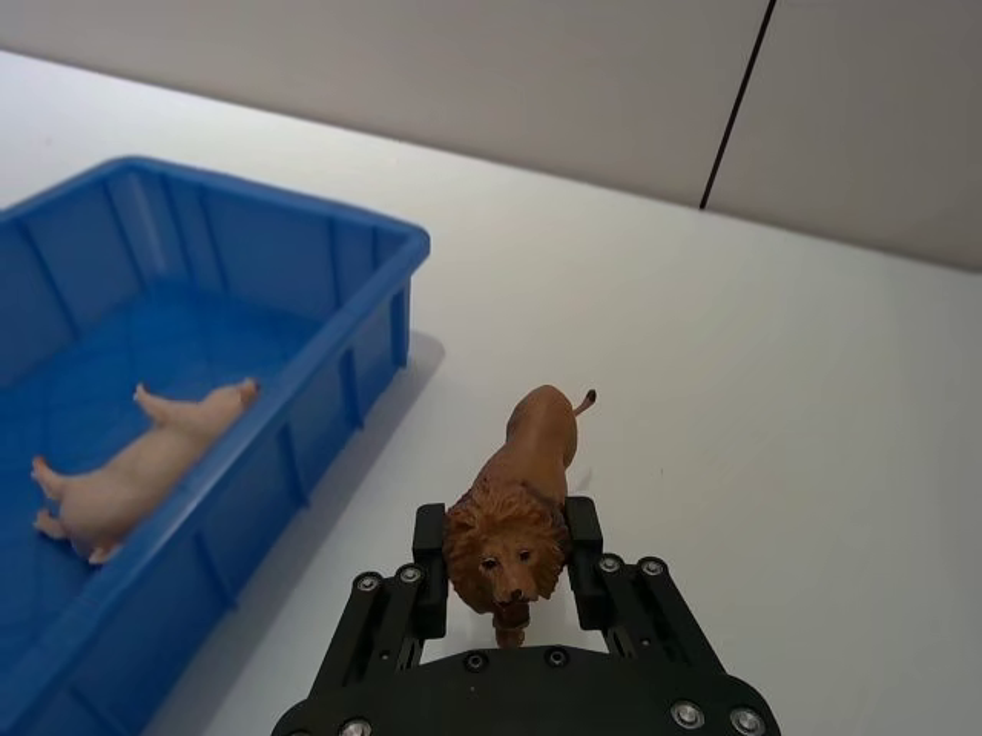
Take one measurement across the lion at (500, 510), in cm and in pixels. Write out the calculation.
Real span ≈ 2.9 cm
Opposite edges: (455, 503), (564, 522)
Apparent span = √((564 − 455)² + (522 − 503)²) = 111 px
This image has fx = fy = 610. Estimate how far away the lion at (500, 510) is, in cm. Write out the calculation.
Depth = focal length × real span ÷ apparent span = 610 × 2.9 ÷ 111 = 15.9 cm
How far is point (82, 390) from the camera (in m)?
0.281
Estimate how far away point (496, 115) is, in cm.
49.5
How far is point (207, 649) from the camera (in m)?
0.204
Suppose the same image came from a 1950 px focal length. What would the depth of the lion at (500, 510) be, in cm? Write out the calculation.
Depth = focal length × real span ÷ apparent span = 1950 × 2.9 ÷ 111 = 50.9 cm
